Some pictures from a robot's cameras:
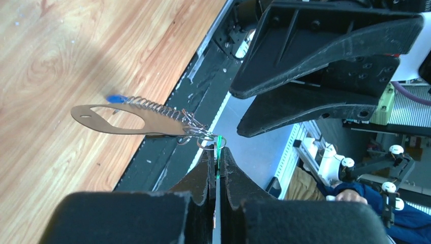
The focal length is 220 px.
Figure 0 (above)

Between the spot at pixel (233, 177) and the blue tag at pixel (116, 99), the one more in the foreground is the spot at pixel (233, 177).
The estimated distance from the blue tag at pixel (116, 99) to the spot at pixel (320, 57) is 29.3 centimetres.
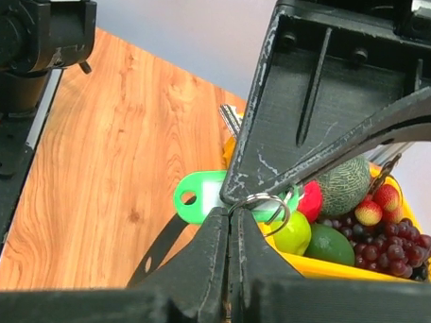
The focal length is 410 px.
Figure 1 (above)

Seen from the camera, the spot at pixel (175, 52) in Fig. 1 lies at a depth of 74.6 centimetres.
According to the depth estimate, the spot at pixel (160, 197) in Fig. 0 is 3.3 centimetres from the camera.
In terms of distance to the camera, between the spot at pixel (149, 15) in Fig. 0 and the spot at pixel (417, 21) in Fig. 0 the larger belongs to the spot at pixel (149, 15) in Fig. 0.
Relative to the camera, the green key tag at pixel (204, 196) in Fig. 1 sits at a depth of 15.4 centimetres.
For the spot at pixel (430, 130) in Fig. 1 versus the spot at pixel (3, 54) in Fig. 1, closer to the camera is the spot at pixel (430, 130) in Fig. 1.
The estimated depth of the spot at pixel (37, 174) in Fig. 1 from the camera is 41.5 centimetres.
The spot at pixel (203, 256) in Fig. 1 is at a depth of 9.8 centimetres.
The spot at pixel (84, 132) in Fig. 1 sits 48.9 centimetres from the camera.
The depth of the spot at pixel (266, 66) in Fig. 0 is 15.2 centimetres.
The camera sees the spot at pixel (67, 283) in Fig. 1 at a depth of 35.8 centimetres.
